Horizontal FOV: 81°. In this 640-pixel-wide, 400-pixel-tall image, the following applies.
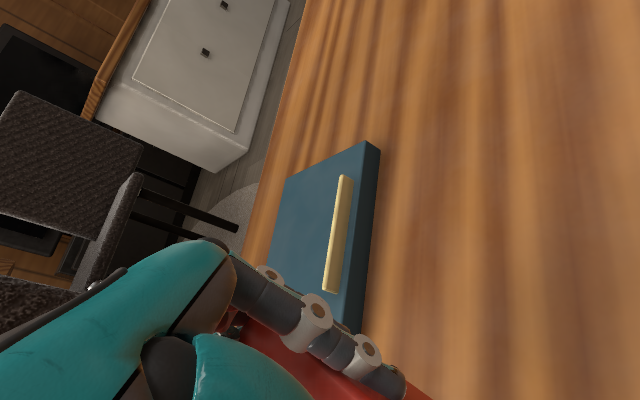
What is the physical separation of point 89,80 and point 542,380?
2.88 m

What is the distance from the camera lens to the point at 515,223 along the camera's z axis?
0.724 feet

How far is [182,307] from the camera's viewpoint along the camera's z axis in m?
0.06

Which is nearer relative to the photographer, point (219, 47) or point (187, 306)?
point (187, 306)

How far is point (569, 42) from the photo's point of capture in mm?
239

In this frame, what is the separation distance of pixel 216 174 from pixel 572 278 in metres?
2.31

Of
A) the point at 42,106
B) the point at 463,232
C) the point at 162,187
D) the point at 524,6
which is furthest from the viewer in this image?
the point at 162,187

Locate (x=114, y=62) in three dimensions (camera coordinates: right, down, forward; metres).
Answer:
(-0.899, -0.601, 1.629)

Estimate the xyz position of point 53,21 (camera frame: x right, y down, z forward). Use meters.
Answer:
(-1.882, -1.261, 2.631)

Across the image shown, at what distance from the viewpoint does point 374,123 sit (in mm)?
374

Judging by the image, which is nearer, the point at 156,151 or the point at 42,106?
the point at 42,106

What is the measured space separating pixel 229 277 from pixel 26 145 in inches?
69.72

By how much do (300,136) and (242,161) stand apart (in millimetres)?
1623

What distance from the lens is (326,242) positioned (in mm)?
322

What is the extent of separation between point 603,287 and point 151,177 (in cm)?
251.1

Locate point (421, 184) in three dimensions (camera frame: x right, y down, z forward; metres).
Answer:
(0.080, -0.012, 0.292)

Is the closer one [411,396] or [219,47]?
[411,396]

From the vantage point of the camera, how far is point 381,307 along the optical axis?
0.28 metres

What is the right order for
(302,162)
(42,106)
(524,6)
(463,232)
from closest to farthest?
(463,232) → (524,6) → (302,162) → (42,106)

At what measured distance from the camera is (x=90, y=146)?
5.174ft

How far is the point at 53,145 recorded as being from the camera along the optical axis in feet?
4.90

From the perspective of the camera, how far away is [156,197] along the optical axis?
59.82 inches

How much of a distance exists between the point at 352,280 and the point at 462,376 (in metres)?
0.10
